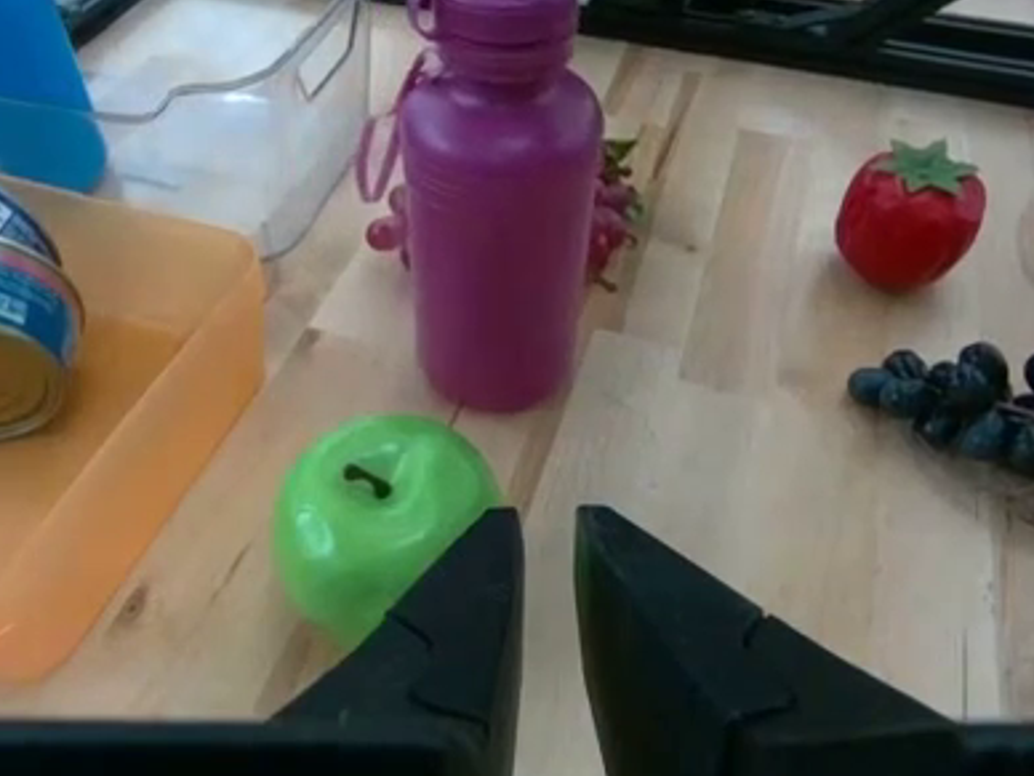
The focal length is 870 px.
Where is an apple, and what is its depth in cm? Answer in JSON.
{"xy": [374, 518], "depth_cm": 26.7}
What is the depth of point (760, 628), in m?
0.072
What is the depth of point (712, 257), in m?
0.455
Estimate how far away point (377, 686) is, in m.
0.062
